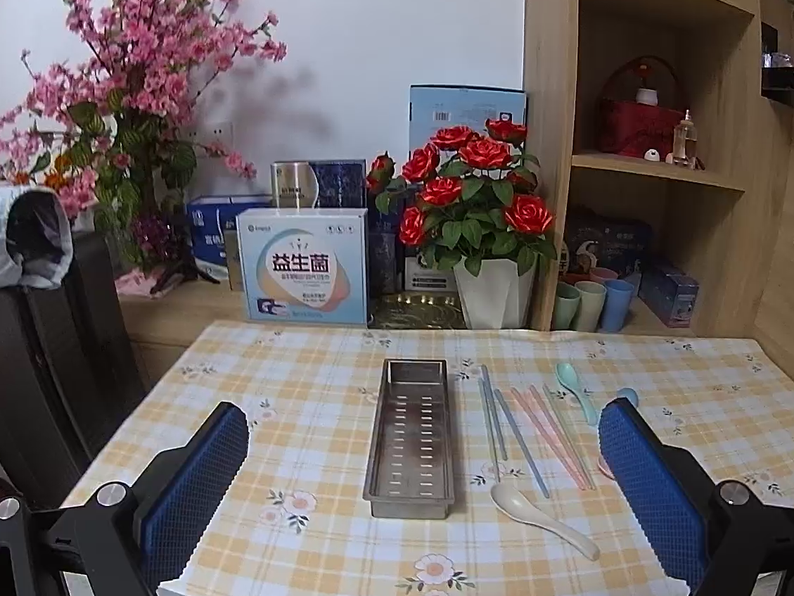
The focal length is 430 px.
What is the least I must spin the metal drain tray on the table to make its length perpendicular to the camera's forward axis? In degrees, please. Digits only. 86
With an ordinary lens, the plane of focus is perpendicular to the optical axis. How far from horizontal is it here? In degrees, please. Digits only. 66
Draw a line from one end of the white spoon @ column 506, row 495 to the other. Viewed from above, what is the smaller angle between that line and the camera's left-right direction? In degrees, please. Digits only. 55
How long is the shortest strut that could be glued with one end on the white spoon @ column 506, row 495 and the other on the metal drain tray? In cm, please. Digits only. 5.0
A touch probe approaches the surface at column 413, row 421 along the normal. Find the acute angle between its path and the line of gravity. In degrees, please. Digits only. 0
